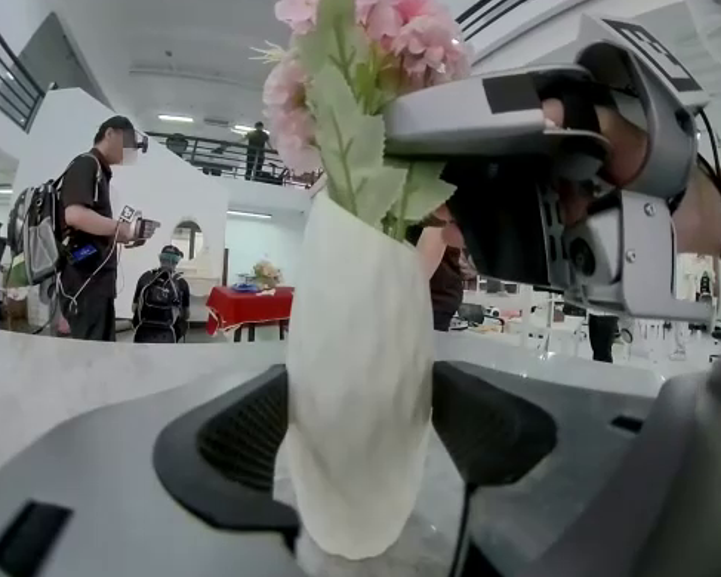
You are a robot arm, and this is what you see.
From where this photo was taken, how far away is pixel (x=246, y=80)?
approximately 386.7 centimetres
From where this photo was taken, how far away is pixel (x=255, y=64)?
approximately 344.6 centimetres
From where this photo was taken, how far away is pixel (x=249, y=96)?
approximately 443.1 centimetres
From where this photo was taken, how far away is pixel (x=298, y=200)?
approximately 469.4 centimetres
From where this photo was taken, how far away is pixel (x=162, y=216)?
approximately 221.2 centimetres
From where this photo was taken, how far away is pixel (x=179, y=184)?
approximately 231.4 centimetres
